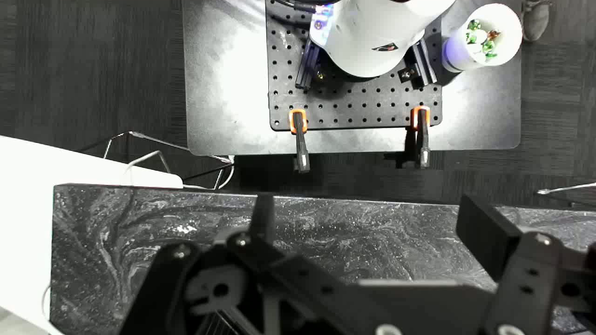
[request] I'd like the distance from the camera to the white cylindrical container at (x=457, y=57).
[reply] 556 millimetres
